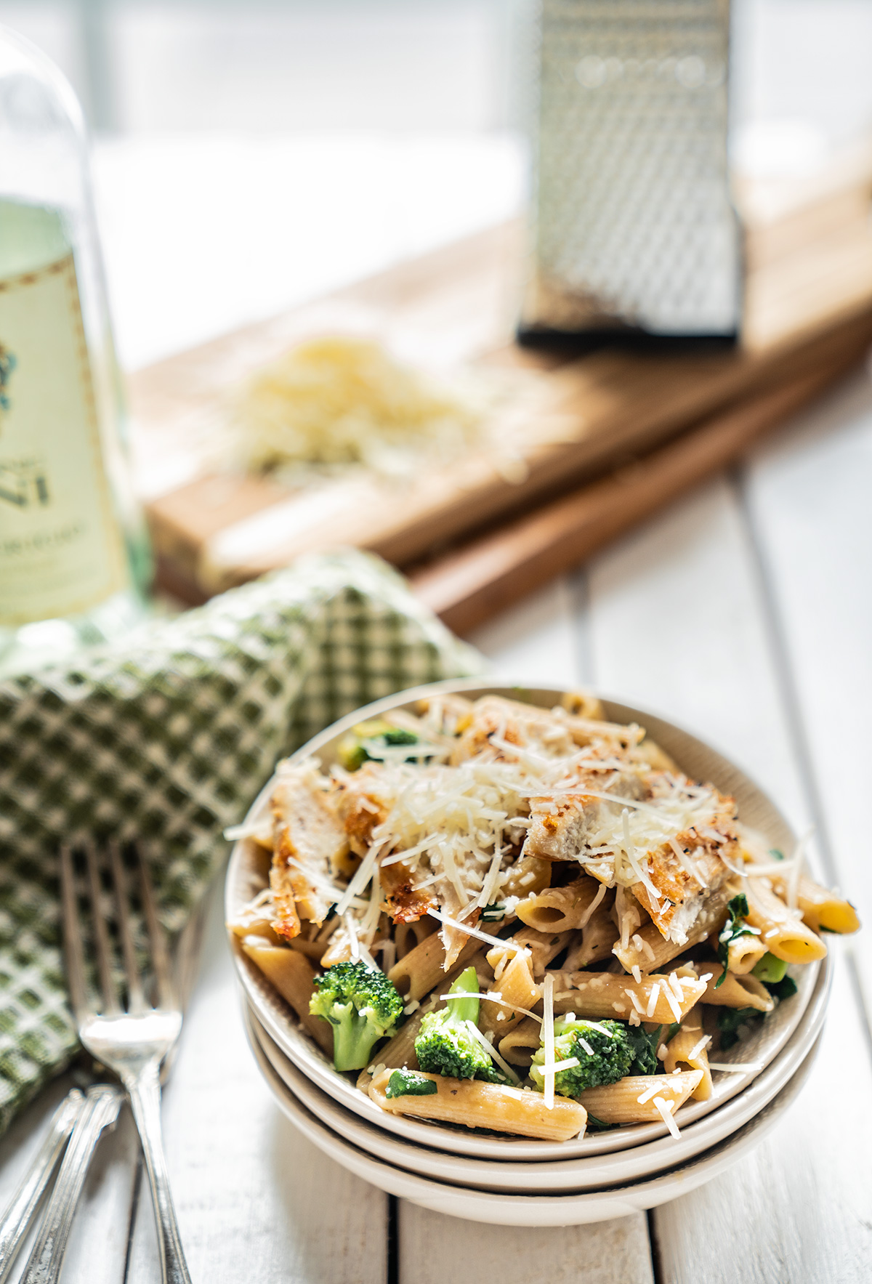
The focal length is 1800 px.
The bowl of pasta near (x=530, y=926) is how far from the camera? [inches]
17 in
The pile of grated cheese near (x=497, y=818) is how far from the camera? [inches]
17 in
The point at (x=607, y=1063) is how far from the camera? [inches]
16 in
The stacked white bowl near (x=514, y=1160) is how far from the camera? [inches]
15 in
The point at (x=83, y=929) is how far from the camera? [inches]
20 in
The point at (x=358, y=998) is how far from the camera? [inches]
16 in
